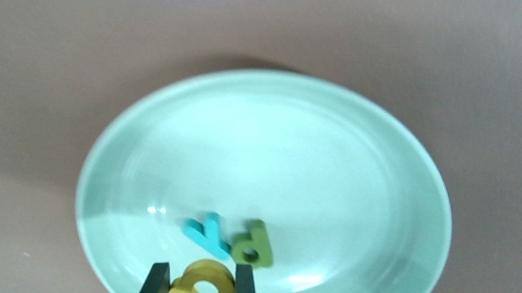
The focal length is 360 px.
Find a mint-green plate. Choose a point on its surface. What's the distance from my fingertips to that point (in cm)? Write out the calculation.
Where the fingertips would meet: pixel (204, 286), depth ≈ 16.4 cm
Mint-green plate: pixel (287, 149), depth ≈ 19.0 cm
Forward = object depth − fingertip depth = 19.0 − 16.4 = 2.6 cm
Right of the fingertips ≈ 4.3 cm
Down from the fingertips ≈ -6.3 cm
Distance = √(forward² + right² + down²) = √(2.6² + 4.3² + (-6.3)²) = 8.1 cm
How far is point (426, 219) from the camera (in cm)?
18.2
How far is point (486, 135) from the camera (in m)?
0.179
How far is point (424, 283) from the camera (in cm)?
19.5
